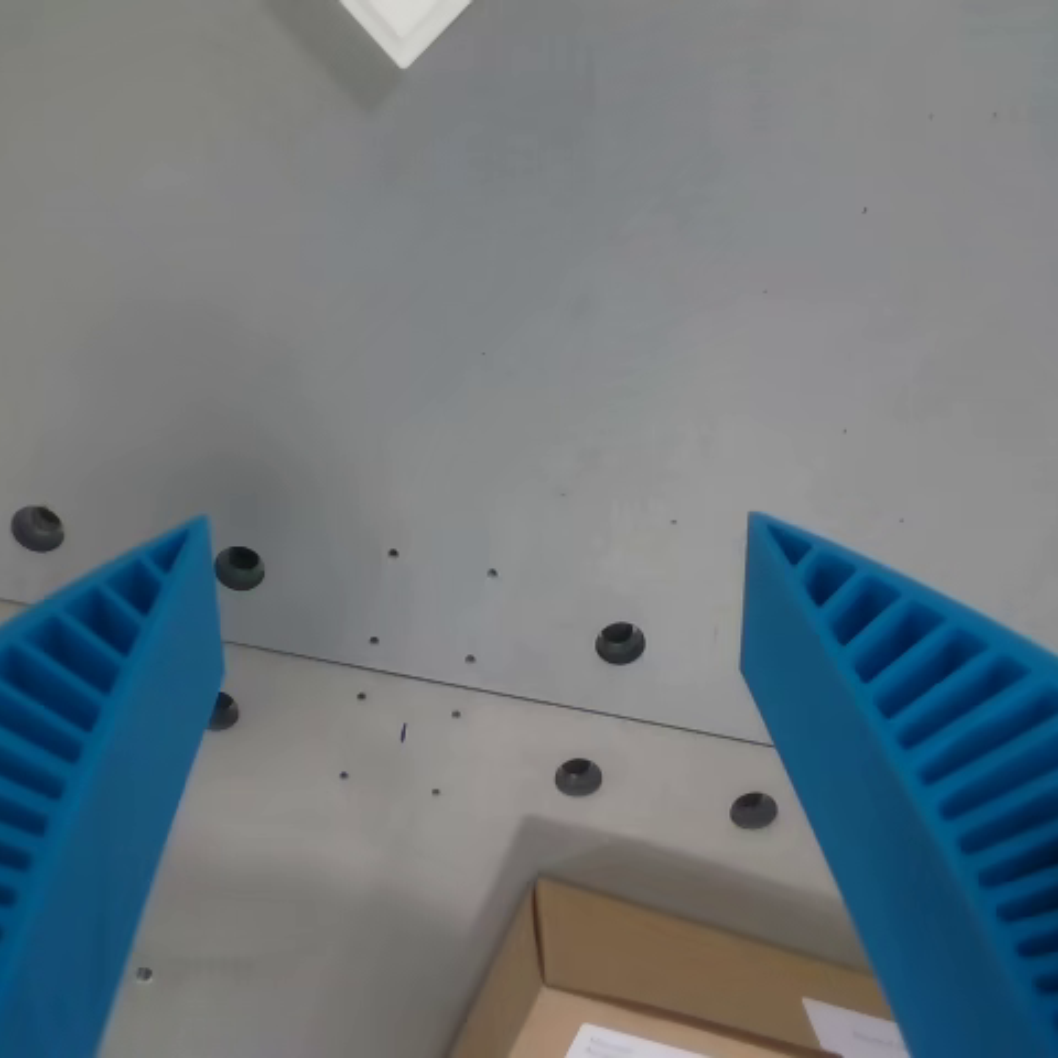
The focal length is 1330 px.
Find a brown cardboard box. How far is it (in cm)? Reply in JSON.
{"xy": [666, 981], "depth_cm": 50.0}
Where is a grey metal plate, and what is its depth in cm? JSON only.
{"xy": [644, 331], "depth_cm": 43.7}
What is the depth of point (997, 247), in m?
0.425
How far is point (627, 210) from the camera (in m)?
0.419
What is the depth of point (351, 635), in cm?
48.6
